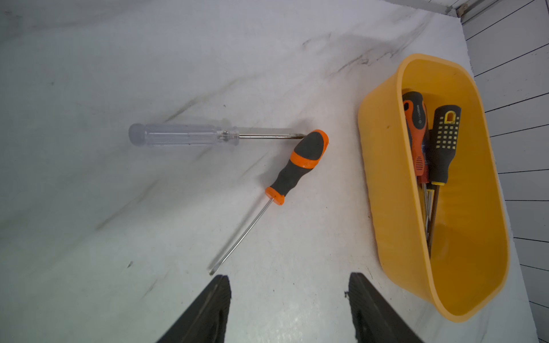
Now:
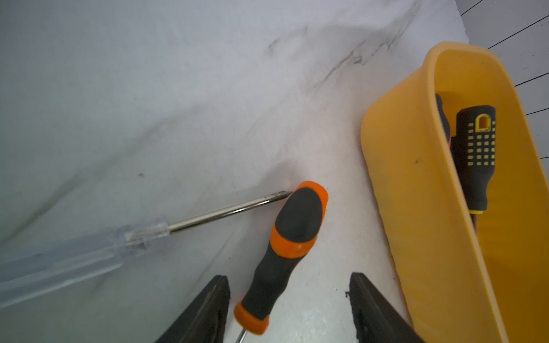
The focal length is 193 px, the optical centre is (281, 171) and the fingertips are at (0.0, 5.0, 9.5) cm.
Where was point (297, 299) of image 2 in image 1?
[301, 203]
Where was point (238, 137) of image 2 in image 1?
[277, 97]
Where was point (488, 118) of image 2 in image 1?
[454, 114]
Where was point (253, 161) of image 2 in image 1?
[284, 113]
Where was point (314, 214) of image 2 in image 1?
[319, 146]
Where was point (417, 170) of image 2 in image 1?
[387, 132]
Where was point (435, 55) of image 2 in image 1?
[406, 61]
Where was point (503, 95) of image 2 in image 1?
[470, 99]
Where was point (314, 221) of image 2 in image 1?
[318, 150]
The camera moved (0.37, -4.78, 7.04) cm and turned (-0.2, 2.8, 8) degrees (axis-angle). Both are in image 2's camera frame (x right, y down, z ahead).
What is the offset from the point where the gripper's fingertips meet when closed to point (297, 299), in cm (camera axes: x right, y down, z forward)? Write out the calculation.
Same point in image 1: (301, 203)
Lens distortion: small
Corrected for the turn = (301, 203) rotated by (0.2, -2.8, -8) degrees = (296, 200)
Disparity in y = 200 − 299 = -99 px
Pixels from centre = 200 − 171 = 29 px
Depth = (focal length × move down − pixels from centre × move ahead) / disparity = (193 × (-4.78) − 29 × 7.04) / (-99) = (-922.54 − 204.16) / (-99) = -1126.7 / (-99) = 11.4 cm
Right of the camera ≈ 0.9 cm
Down from the camera ≈ 7.1 cm
Offset = (right, down, depth) − fingertips = (0.9, 7.1, 11.4) − (0.0, 5.0, 9.5) = (0.9, 2.1, 1.9) cm
Is that point where the fingertips would close? no
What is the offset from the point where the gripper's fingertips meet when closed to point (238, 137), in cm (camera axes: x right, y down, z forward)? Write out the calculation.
Same point in image 1: (277, 97)
Lens distortion: small, but non-square pixels can throw off triangulation
Depth by eye ≈ 11.8 cm
Right of the camera = (x − centre x) × depth / focal length = (238 − 281) × 11.8 / 193 = -2.6 cm
Down from the camera = (y − centre y) × depth / focal length = (137 − 171) × 11.8 / 193 = -2.1 cm
Offset = (right, down, depth) − fingertips = (-2.6, -2.1, 11.8) − (0.0, 5.0, 9.5) = (-2.6, -7.1, 2.3) cm
Is that point where the fingertips would close? no
